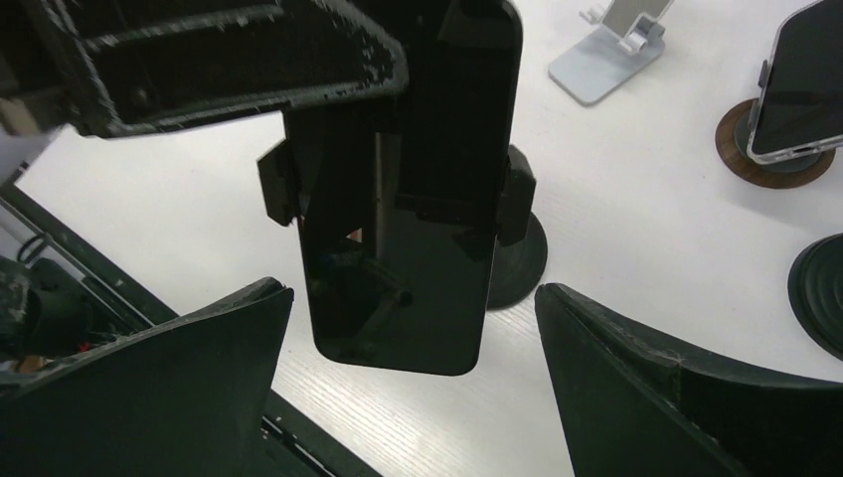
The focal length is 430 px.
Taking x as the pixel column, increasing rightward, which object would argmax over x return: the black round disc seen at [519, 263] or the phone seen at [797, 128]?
the phone
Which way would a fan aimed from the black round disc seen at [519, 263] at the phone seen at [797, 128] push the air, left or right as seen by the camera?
right
